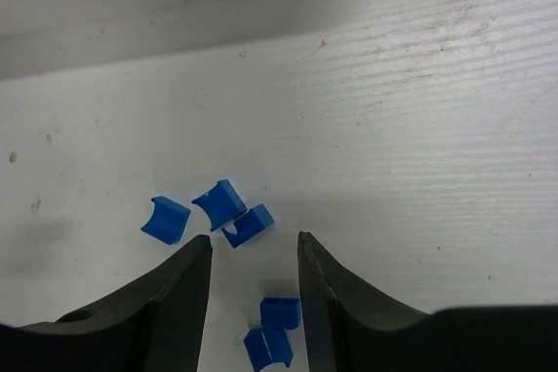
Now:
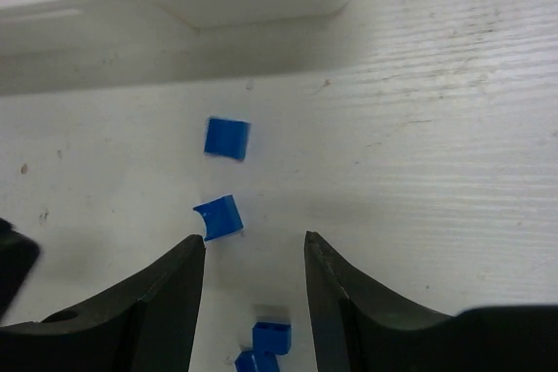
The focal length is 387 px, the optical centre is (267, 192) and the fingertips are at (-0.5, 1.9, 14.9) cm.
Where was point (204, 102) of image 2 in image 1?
[196, 74]
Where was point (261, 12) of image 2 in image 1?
out of view
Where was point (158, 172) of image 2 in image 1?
[150, 152]
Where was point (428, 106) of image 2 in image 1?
[429, 60]
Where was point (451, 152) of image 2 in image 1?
[455, 106]
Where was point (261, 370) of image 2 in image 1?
[272, 347]
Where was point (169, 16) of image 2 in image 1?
out of view
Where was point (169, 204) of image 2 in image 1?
[164, 186]
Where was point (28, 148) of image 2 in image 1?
[17, 135]
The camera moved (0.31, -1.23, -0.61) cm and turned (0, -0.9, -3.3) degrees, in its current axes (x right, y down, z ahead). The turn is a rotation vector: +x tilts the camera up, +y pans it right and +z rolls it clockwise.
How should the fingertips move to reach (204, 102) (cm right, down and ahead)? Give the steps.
Same point in image 1: (196, 74)
Lens distortion: small
Corrected for the turn = (196, 74) rotated by (0, 0.9, 3.3) degrees = (209, 71)
Parallax in y = 71 − 102 = -31 px
Pixels from centre = 71 − 192 = -121 px
Depth = (focal length × move down − pixels from centre × move ahead) / parallax = (387 × (-1.23) − (-121) × (-0.61)) / (-31) = (-476.01 − 73.81) / (-31) = -549.82 / (-31) = 17.7 cm
Right of the camera = (x − centre x) × depth / focal length = (204 − 267) × 17.7 / 387 = -2.9 cm
Down from the camera = (y − centre y) × depth / focal length = (102 − 192) × 17.7 / 387 = -4.1 cm
Offset = (right, down, depth) − fingertips = (-2.9, -4.1, 17.7) − (-0.5, 1.9, 14.9) = (-2.4, -6.0, 2.8) cm
Between the fingers? no
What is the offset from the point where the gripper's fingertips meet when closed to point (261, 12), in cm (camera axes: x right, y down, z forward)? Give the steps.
Same point in image 1: out of view, so can't triangulate
Estimated depth ≈ 14.4 cm
Right of the camera = (x − centre x) × depth / focal length = (261 − 267) × 14.4 / 387 = -0.2 cm
Down from the camera = (y − centre y) × depth / focal length = (12 − 192) × 14.4 / 387 = -6.7 cm
Offset = (right, down, depth) − fingertips = (-0.2, -6.7, 14.4) − (-0.5, 1.9, 14.9) = (0.3, -8.6, -0.5) cm
Between the fingers? no
